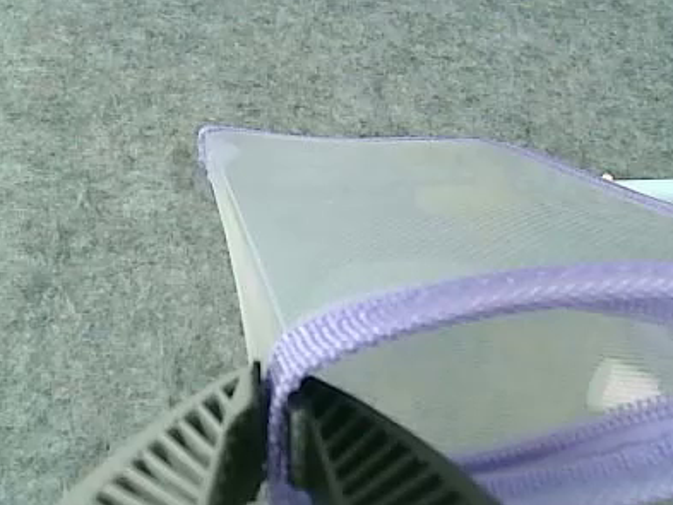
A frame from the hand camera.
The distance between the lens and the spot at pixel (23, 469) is 26 cm.
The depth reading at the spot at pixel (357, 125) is 33 cm.
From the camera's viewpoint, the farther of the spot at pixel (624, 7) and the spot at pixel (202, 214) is the spot at pixel (624, 7).
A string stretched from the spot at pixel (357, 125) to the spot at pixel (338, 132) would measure 1 cm.
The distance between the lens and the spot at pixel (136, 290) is 29 cm.
